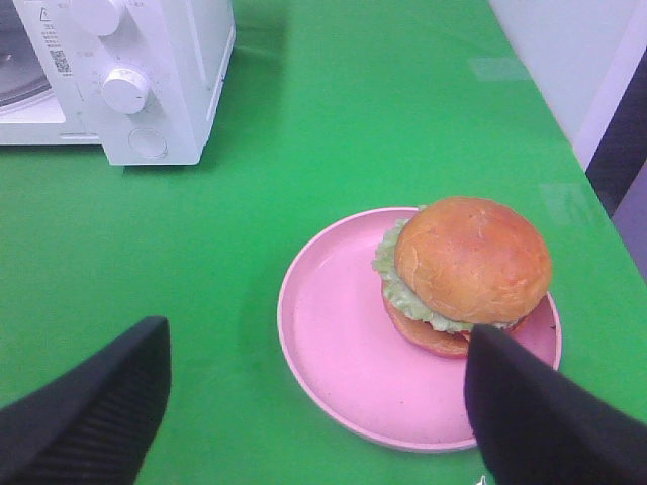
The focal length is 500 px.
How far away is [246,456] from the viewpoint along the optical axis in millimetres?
341

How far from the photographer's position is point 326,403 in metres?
0.357

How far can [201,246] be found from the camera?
1.517 feet

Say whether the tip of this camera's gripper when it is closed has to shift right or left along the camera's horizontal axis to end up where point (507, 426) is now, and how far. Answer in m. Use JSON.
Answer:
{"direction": "right", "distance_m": 0.036}

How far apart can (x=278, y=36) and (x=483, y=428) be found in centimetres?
68.5

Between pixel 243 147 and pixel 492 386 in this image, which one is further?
pixel 243 147

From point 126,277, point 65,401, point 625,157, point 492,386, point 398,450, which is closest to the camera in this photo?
point 65,401

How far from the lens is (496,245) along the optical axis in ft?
1.108

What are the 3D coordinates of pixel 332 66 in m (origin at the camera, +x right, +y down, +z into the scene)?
(0.011, -0.206, 0.663)

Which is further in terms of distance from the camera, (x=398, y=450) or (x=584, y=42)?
(x=584, y=42)

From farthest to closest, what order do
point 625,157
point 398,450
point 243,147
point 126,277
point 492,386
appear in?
point 625,157 → point 243,147 → point 126,277 → point 398,450 → point 492,386

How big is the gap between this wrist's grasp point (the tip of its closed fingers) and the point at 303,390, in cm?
26.5

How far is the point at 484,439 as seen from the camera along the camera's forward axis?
11.1 centimetres

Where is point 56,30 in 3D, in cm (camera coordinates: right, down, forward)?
(-21.6, -15.5, 41.2)

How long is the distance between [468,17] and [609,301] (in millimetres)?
488

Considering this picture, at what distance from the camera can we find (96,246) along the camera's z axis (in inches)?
18.30

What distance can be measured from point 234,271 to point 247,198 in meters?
0.089

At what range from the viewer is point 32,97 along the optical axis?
0.501m

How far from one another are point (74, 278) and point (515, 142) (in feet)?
1.515

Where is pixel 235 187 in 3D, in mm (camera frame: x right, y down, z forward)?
(-90, -37, 513)

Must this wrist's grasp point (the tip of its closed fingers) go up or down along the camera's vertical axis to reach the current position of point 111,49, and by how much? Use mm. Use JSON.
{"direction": "up", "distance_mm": 176}

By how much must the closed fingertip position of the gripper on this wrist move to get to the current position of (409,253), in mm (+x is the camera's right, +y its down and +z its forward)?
(62, -10, 243)

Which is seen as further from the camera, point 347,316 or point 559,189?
point 559,189

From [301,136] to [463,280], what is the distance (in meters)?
0.290

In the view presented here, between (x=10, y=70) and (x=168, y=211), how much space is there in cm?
24.9

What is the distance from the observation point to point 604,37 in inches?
19.32

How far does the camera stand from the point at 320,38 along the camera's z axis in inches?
28.01
